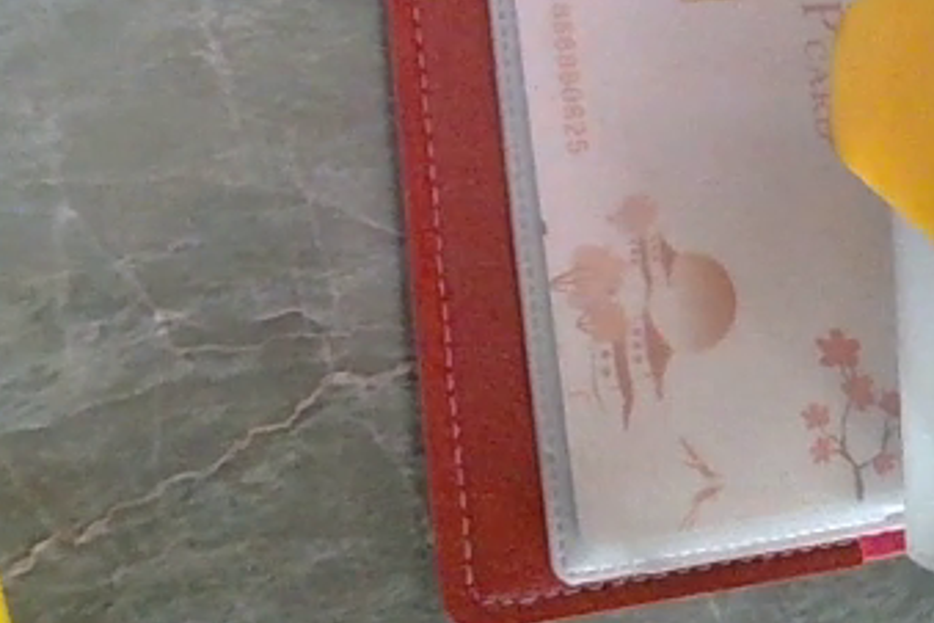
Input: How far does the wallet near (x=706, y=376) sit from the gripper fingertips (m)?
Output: 0.056 m
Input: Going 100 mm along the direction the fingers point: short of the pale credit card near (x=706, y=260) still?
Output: Nope
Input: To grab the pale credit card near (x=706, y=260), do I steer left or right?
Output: Right
